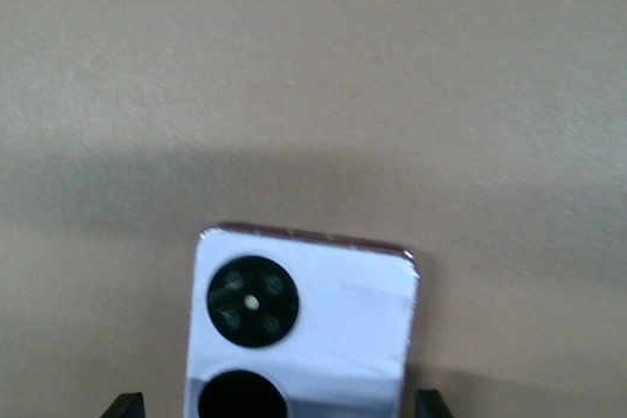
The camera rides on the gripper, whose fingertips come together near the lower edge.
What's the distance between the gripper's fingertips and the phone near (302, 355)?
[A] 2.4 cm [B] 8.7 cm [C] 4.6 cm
[A]
